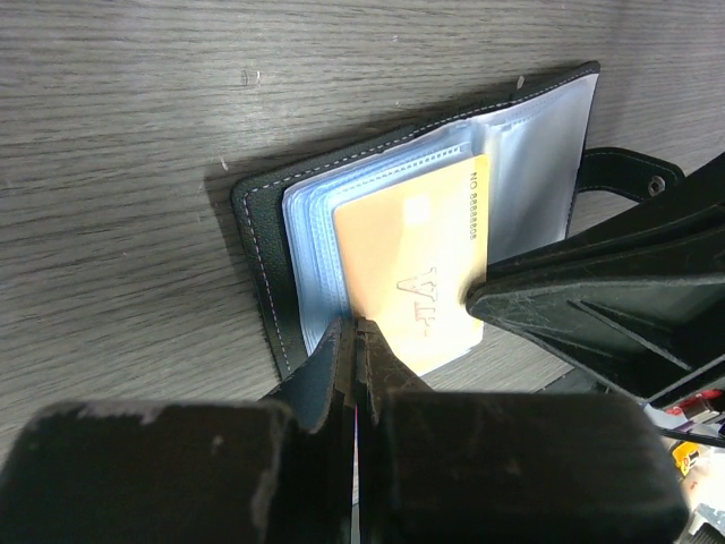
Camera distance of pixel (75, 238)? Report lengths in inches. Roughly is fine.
The camera is 4 inches from pixel (75, 238).
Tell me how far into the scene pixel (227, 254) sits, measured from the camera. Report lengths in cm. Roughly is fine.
The camera is 12 centimetres from pixel (227, 254).
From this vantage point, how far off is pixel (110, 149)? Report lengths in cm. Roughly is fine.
Close to 10 centimetres.
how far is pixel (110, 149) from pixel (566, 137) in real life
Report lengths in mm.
Just about 160 millimetres.
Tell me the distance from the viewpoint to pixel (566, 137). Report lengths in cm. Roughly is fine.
18 centimetres from the camera.
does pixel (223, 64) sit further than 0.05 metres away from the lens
Yes
